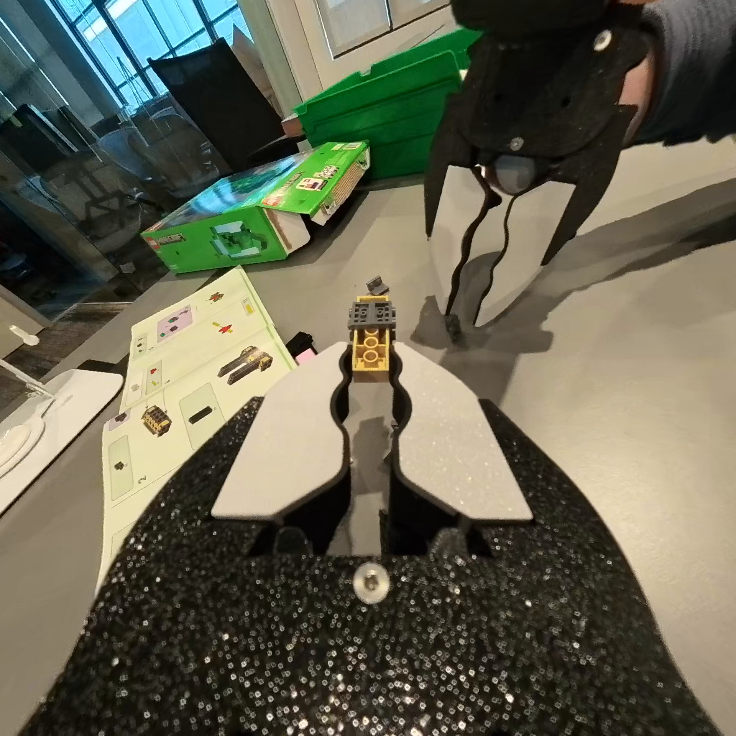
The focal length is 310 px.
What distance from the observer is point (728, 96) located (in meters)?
0.18

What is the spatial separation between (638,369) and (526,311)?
0.08m

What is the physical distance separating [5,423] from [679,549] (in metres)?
0.61

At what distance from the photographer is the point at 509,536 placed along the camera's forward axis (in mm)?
60

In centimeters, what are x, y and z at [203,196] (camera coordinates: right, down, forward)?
(-28.7, -29.9, 53.9)

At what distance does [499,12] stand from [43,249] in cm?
458.2

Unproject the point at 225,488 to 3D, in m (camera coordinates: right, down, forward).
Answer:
(-0.032, 0.027, 0.068)

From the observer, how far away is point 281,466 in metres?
0.07

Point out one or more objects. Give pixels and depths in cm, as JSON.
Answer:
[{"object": "grey table", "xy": [597, 438], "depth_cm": 16.2}, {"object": "open instruction booklet", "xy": [191, 358], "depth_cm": 34.0}, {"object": "tan brick assembly", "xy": [370, 342], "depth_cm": 14.1}, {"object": "green set box", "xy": [239, 227], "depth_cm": 41.6}]

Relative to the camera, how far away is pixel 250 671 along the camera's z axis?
41mm

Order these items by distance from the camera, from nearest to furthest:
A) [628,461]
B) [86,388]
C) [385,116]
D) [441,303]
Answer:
[628,461] < [441,303] < [86,388] < [385,116]

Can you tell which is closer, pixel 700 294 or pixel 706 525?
pixel 706 525

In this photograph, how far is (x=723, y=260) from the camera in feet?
0.69

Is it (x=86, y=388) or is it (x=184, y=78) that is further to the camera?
(x=184, y=78)

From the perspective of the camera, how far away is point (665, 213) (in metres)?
0.26

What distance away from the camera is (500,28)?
0.10 meters

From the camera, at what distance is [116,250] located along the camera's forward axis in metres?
3.04

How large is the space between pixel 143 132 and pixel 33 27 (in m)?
1.73
